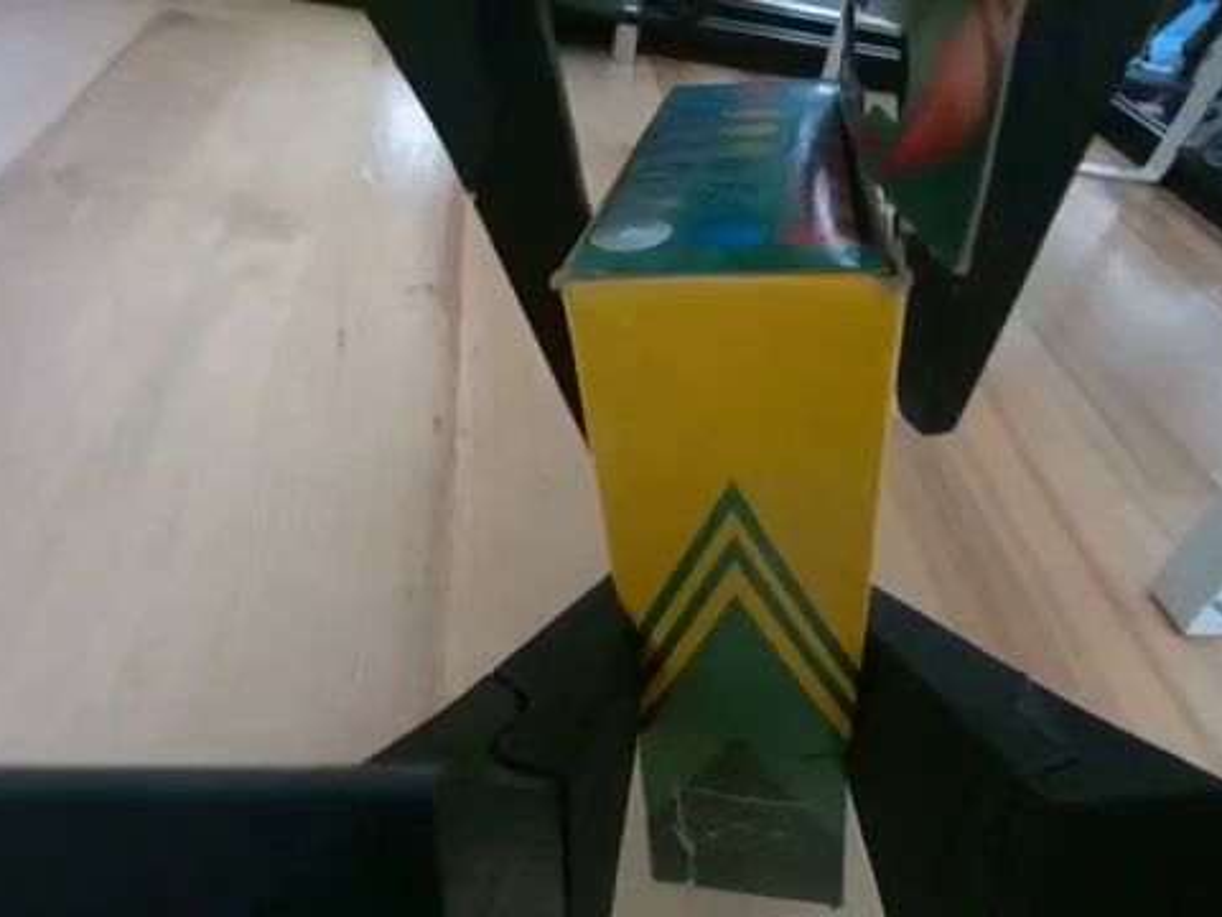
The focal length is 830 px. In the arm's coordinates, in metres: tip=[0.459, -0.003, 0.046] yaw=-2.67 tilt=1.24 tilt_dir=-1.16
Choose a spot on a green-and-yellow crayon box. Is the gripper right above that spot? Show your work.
Green-and-yellow crayon box: at (731, 278)
Going straight down, the gripper lands at: (750, 605)
Error right in the picture: about -0.015 m
Error up in the picture: about -0.012 m, after correcting for the viewing angle (in raw pixels, the point is above the landing spot)
Picture right, in the arm's axes = (cos(yaw), sin(yaw)) = (cos(-2.67), sin(-2.67)) = (-0.891, -0.454)
Picture up, in the arm's axes = (-sin(yaw), cos(yaw)) = (0.454, -0.891)
Move = error right * picture right + error up * picture up = -0.015 * (-0.891, -0.454) + (-0.012) * (0.454, -0.891) = (0.008, 0.018) m
Target = tip + move = (0.459, -0.003) + (0.008, 0.018) = (0.467, 0.015) m
Distance to move = sqrt(0.008^2 + 0.018^2) = 0.01970 m
Lined up (within 0.02 m)? 0.01970 < 0.02, so yes
